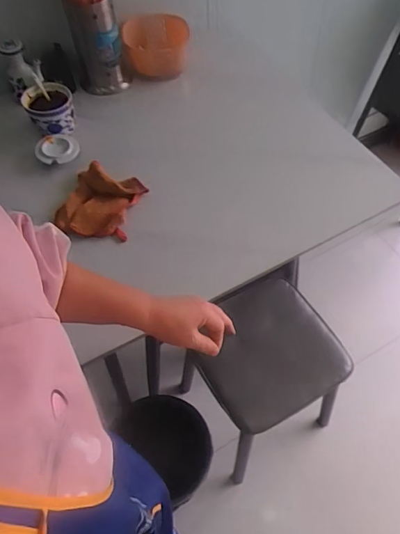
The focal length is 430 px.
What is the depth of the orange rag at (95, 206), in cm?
78.3
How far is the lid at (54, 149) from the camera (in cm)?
85.3
